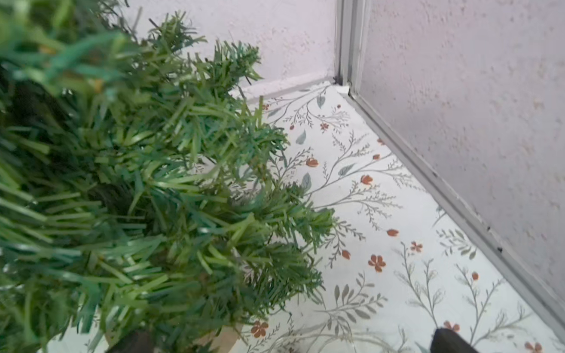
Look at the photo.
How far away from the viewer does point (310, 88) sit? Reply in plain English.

In camera coordinates, point (310, 88) has a depth of 20.1 in.

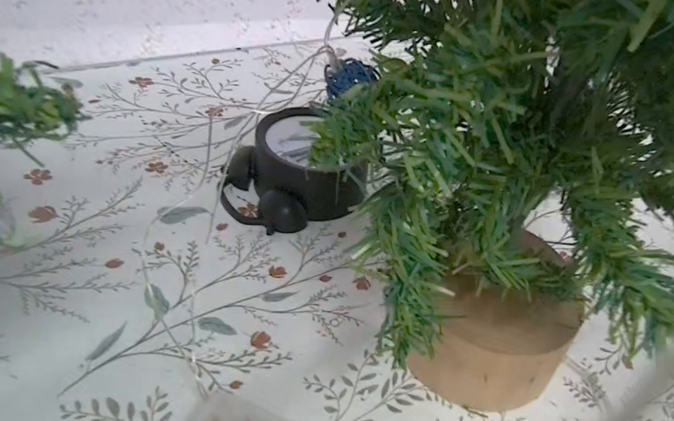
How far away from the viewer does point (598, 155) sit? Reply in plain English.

In camera coordinates, point (598, 155) has a depth of 7.8 in.

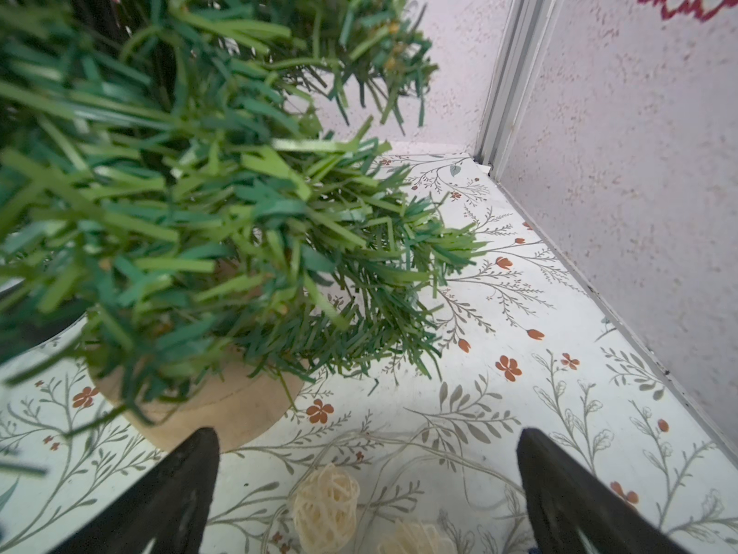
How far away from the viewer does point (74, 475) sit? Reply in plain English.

In camera coordinates, point (74, 475) has a depth of 6.2 in.

